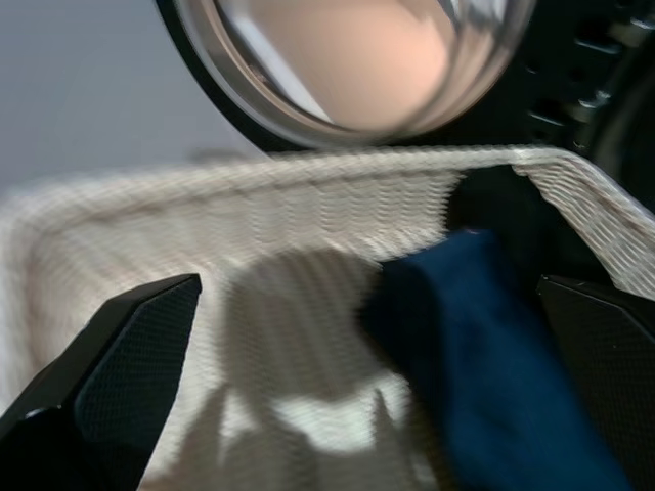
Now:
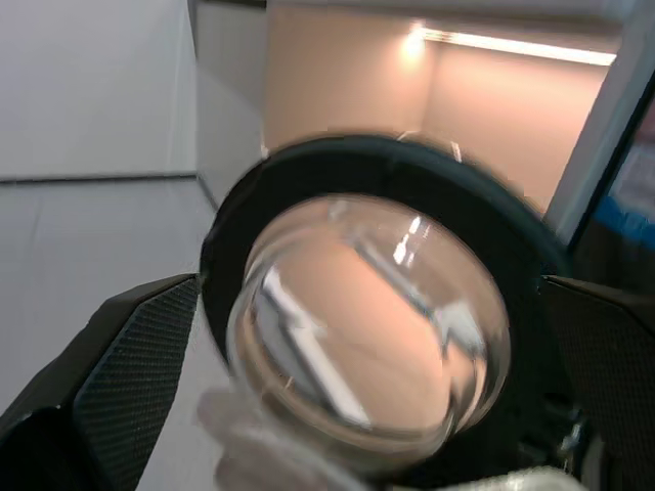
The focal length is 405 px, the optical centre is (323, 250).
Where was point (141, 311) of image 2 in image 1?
on the gripper
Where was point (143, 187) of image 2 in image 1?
out of view
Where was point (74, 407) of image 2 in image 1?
on the gripper
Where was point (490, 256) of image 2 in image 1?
out of view
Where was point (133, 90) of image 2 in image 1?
out of view
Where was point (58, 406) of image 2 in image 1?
on the gripper
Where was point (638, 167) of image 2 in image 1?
out of view
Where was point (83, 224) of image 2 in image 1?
out of view
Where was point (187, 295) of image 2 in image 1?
on the gripper
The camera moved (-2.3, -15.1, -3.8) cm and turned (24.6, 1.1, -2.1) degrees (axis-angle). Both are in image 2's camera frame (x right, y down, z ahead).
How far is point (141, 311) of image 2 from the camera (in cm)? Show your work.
Match in image 1: it moves with the camera, so can't triangulate
Depth ≈ 8.2 cm
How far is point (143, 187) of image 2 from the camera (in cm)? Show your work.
Match in image 1: out of view, so can't triangulate
Depth ≈ 151.1 cm
